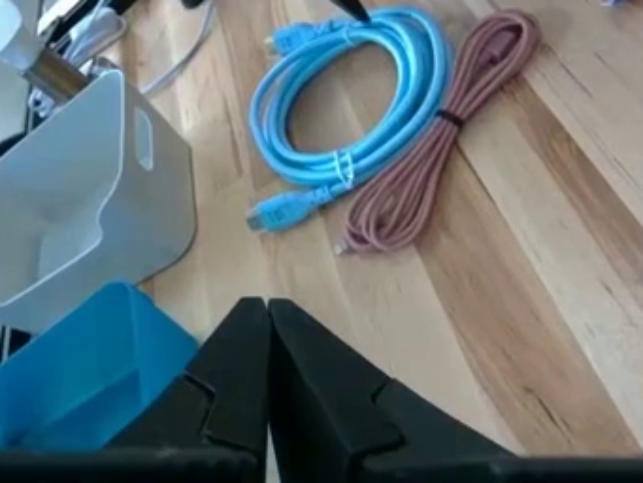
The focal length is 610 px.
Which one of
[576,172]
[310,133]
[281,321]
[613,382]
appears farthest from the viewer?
[310,133]

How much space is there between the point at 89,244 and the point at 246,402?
46.3 centimetres

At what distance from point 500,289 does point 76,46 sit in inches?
20.30

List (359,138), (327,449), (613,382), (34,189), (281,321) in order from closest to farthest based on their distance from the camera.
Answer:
(327,449)
(281,321)
(613,382)
(359,138)
(34,189)

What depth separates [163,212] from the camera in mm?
404

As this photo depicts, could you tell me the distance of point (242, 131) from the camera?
456mm

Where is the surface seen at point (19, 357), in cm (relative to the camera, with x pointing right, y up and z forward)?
(-19.1, -7.4, 36.3)

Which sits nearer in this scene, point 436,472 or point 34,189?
point 436,472

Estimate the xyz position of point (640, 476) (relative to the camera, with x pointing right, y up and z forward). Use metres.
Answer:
(0.018, -0.013, 0.038)

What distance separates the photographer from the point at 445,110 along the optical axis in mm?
347

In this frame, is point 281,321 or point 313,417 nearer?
point 313,417

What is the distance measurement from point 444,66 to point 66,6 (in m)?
0.60

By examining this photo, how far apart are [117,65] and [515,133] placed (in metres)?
0.45

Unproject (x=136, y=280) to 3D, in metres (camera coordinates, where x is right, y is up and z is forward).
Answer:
(-0.134, -0.028, 0.430)

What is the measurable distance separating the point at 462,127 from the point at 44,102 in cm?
46.4

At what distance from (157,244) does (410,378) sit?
196 mm

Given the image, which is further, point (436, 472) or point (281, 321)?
point (281, 321)

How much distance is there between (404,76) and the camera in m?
0.37

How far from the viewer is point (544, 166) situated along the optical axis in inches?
12.38

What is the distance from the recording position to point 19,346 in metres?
0.47

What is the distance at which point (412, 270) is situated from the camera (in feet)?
1.07

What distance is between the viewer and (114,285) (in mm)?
340

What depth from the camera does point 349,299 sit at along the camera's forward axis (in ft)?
1.11
